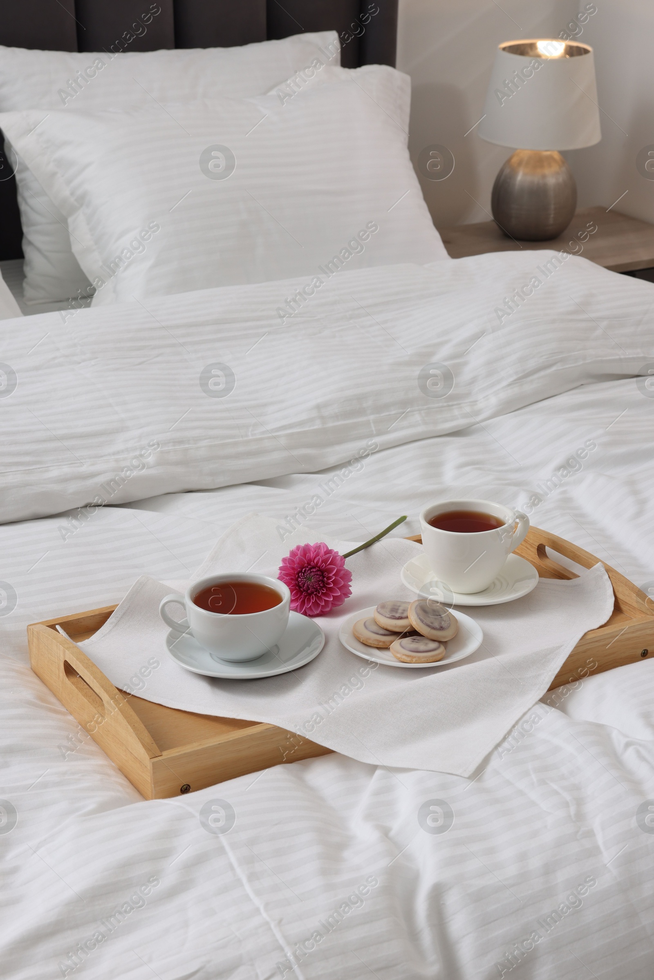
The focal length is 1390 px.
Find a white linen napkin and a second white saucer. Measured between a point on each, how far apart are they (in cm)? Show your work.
White linen napkin: at (366, 687), depth ≈ 125.4 cm
Second white saucer: at (491, 596), depth ≈ 137.8 cm
Offset in the image plane ≈ 14.7 cm
Depth offset = 137.8 − 125.4 = 12.4 cm
Total distance = √(offset in the image plane² + depth offset²) = √(14.7² + 12.4²) = 19.2 cm
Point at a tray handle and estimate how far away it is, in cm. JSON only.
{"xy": [88, 693], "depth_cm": 125.6}
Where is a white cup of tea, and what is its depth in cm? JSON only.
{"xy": [232, 615], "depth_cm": 123.3}
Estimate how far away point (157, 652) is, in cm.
130.0
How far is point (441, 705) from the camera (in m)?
1.227
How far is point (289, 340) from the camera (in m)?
1.878
